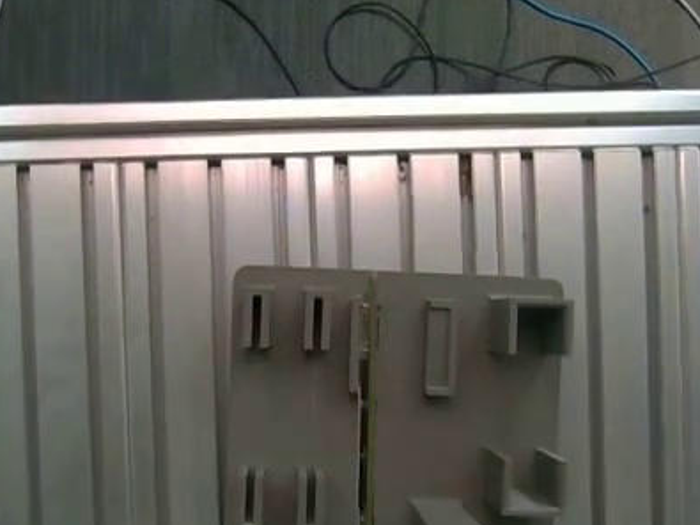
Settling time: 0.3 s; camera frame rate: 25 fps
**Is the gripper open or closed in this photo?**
It cannot be determined, as no gripper fingers are clearly identifiable in the view.

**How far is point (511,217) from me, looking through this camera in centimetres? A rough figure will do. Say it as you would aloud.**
Forty-six centimetres.

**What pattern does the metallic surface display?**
Parallel slats with dark grooves

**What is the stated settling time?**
0.3 s

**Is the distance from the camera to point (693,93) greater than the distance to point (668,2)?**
No.

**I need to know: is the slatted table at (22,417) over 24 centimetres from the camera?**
Yes.

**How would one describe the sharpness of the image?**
Somewhat soft and slightly blurry

